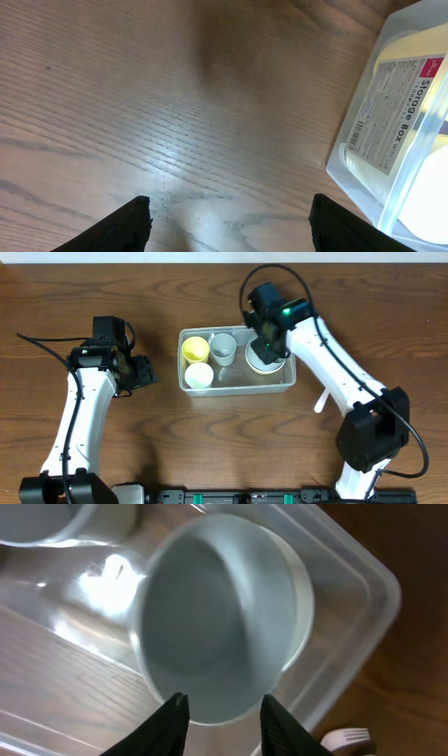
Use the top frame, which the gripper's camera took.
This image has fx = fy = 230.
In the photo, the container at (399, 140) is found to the right of the gripper.
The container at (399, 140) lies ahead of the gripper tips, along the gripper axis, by 5.4 cm.
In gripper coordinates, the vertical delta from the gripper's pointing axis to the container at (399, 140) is 0.2 cm up.
